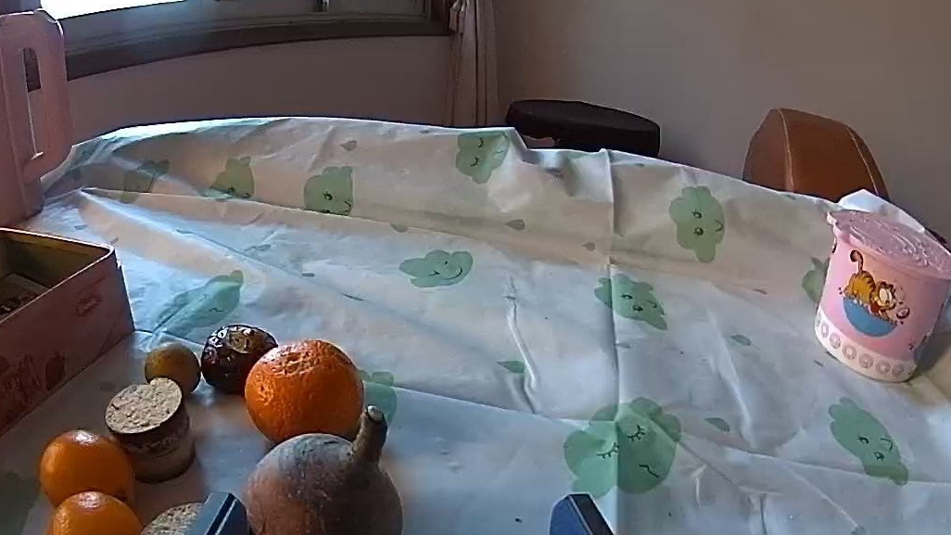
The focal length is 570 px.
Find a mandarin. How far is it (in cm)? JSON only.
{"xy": [303, 388], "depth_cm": 20.8}
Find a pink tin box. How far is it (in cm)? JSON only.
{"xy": [18, 353], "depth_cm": 22.3}
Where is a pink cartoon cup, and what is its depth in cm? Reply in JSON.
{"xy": [881, 308], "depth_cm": 24.5}
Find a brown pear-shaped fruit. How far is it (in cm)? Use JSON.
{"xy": [323, 511], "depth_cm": 14.9}
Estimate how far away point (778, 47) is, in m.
1.64
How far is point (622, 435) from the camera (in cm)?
22.2
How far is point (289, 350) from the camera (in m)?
0.22
